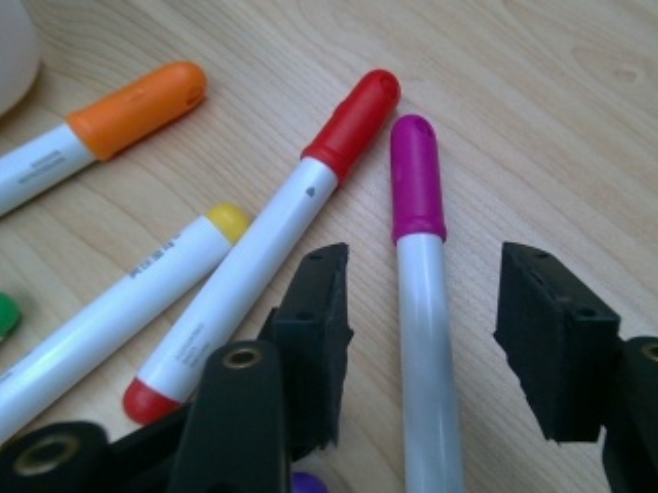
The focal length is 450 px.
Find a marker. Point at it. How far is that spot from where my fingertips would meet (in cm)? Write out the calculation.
Where the fingertips would meet: at (421, 272), depth ≈ 11.2 cm
Marker: at (167, 378), depth ≈ 11.9 cm
Forward = object depth - fingertip depth = 11.9 - 11.2 = 0.7 cm
Right of the fingertips ≈ -6.7 cm
Down from the fingertips ≈ 2.9 cm
Straight-line distance = sqrt(forward^2 + right^2 + down^2) = sqrt(0.7^2 + (-6.7)^2 + 2.9^2) = 7.3 cm
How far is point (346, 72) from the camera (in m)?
0.178
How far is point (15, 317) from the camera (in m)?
0.132
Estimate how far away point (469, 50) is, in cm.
18.6
